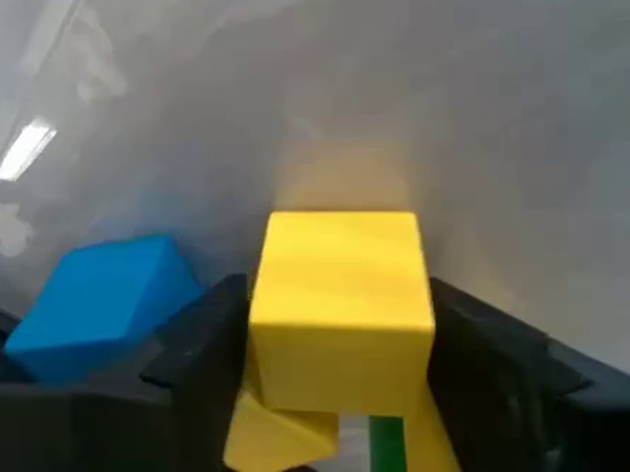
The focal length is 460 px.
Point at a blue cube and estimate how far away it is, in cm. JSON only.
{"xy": [120, 285], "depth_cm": 9.7}
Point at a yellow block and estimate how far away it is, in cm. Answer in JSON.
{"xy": [342, 327], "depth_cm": 7.4}
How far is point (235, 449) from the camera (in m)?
0.105
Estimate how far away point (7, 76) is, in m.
0.087
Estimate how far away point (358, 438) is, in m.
0.162
